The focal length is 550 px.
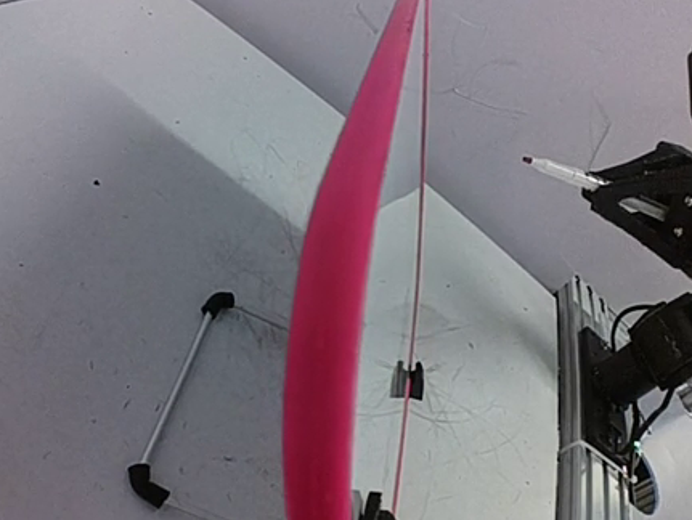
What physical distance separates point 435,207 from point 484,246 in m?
0.082

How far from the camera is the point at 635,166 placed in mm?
305

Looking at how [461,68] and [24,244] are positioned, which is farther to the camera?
[461,68]

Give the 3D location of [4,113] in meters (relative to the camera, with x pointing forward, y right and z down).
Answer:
(0.353, -0.262, -0.112)

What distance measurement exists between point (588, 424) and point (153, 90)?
21.73 inches

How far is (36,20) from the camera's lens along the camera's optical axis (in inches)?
17.31

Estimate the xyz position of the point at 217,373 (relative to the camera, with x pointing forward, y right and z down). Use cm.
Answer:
(33.3, -8.1, 7.1)

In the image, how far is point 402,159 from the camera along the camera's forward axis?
706 millimetres

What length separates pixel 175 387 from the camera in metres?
0.309

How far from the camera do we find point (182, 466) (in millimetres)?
279

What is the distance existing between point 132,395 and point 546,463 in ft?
1.242

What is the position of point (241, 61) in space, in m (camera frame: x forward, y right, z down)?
(0.616, -0.125, -0.237)

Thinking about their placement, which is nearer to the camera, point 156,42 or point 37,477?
point 37,477

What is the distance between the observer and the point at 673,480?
23.31 inches

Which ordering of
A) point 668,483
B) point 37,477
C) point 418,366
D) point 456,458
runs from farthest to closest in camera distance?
point 668,483, point 418,366, point 456,458, point 37,477

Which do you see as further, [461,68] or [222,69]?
[461,68]

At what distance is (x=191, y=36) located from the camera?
0.593m

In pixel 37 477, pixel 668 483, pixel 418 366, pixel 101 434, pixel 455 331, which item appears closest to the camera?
pixel 37 477

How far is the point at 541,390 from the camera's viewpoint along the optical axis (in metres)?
0.543

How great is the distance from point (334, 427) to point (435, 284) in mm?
509

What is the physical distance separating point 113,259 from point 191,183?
0.114 m

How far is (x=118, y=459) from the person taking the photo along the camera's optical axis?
25.9cm

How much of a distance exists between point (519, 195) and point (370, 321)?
353mm
